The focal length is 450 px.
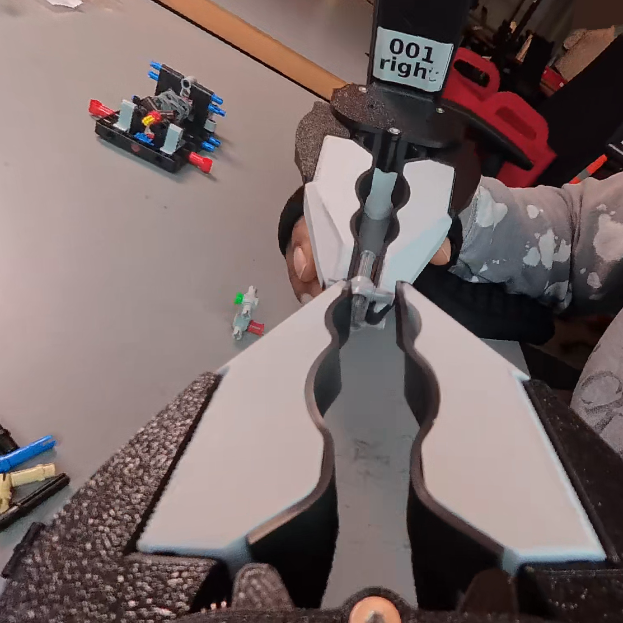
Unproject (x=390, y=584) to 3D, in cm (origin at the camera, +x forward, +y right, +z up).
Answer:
(18.8, 3.7, -12.0)

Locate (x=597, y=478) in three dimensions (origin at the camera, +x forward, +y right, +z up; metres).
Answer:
(0.066, 0.048, -0.028)

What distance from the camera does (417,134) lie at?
8.93 inches

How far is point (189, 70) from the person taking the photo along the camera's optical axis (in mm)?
502

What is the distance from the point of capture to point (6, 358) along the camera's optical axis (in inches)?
7.95

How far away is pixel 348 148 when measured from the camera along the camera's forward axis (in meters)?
0.22

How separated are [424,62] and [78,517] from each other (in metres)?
0.25

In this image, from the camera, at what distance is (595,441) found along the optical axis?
2.84 inches

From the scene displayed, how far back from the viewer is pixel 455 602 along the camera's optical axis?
181 mm

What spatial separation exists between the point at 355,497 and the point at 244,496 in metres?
0.16

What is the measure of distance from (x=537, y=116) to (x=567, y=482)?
1078mm

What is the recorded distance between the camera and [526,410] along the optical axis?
81 millimetres

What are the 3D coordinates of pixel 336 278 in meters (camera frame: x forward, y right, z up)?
(0.168, 0.012, 0.012)

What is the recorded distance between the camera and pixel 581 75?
45.31 inches

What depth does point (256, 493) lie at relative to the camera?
7.2 centimetres
